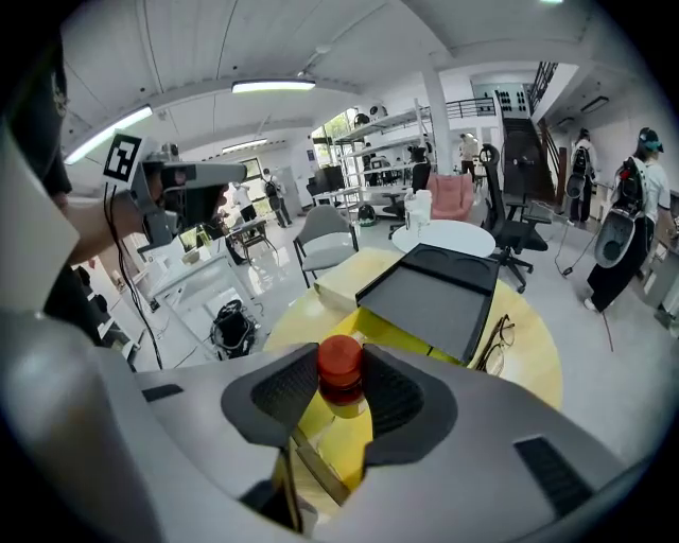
The range from the camera to pixel 191,257 is 85 centimetres.
The range from the camera to pixel 229,276 is 96 centimetres.
The range from the camera to pixel 394,275 is 33 centimetres.
The range from the camera to pixel 476,274 is 26 centimetres.
The range from the camera to pixel 455,214 is 164 centimetres.
The range from the camera to pixel 347,325 is 28 centimetres.
The camera sees pixel 462,351 at a depth of 17 centimetres.
